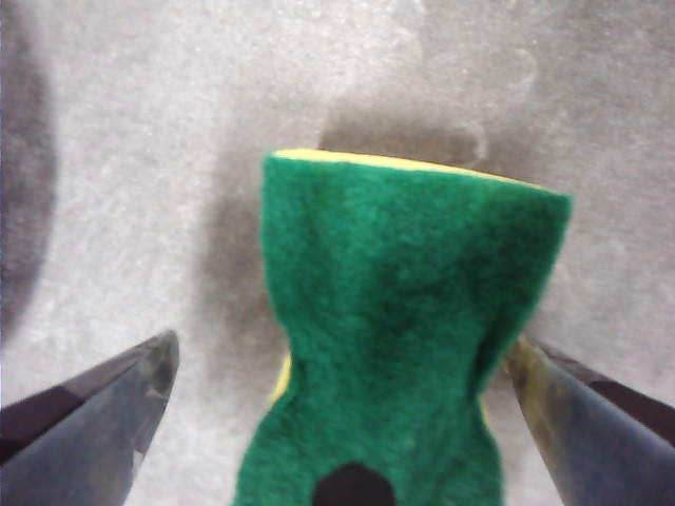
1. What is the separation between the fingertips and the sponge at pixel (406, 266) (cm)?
about 4.0 cm
